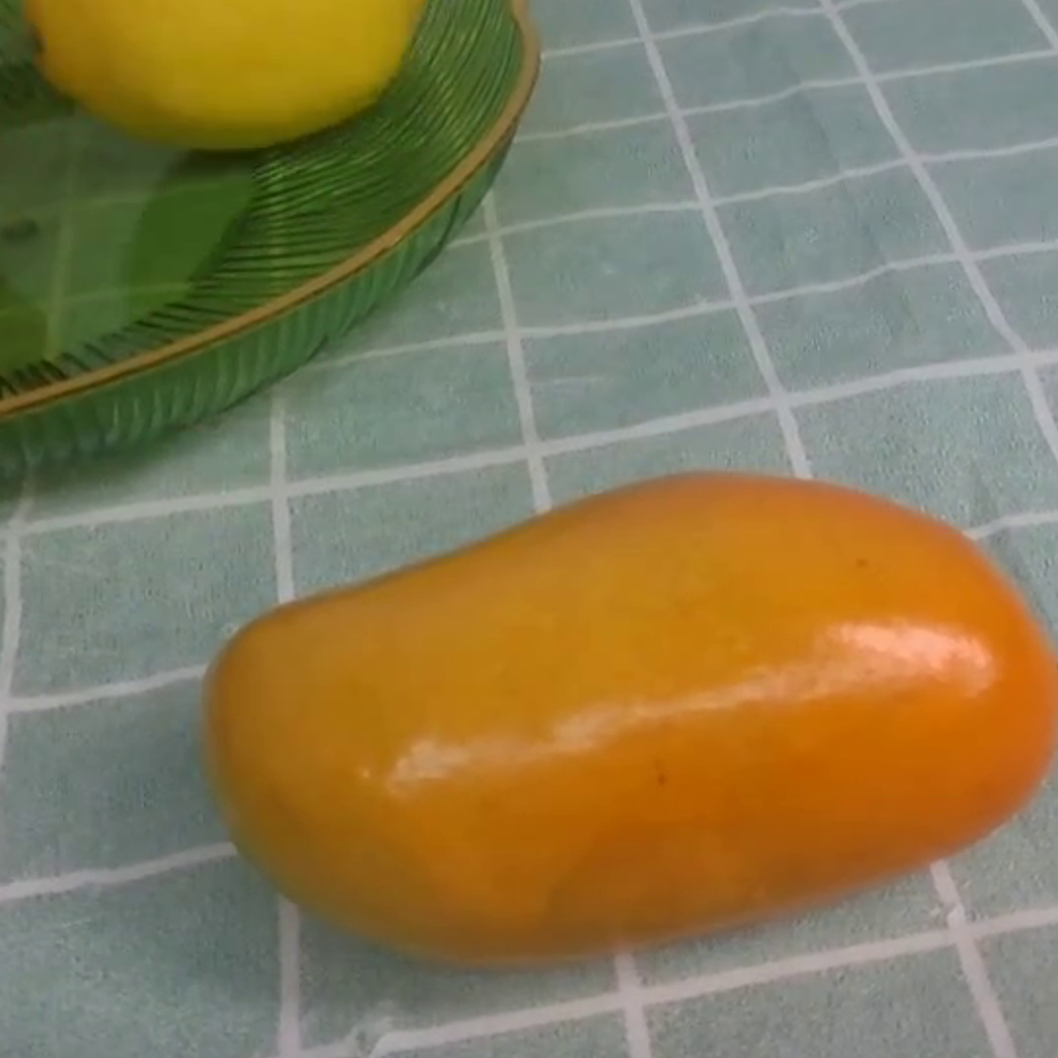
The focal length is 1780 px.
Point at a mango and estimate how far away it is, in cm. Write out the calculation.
Pixel: (601, 739)
Endpoints: (232, 840), (1025, 605)
Size in pixels = sqrt((1025 - 232)^2 + (840 - 605)^2) = 827 px
Physical size ≈ 11.2 cm
Distance from the camera = focal length * physical size / size in pixels = 1780 * 11.2 / 827 = 24.1 cm
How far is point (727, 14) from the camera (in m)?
0.46
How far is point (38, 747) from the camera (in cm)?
29.5
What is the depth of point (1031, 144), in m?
0.40
